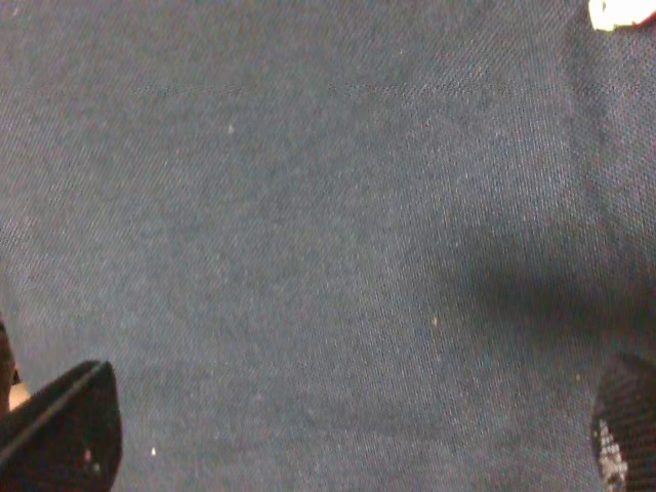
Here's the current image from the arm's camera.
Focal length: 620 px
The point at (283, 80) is 0 mm above the table.
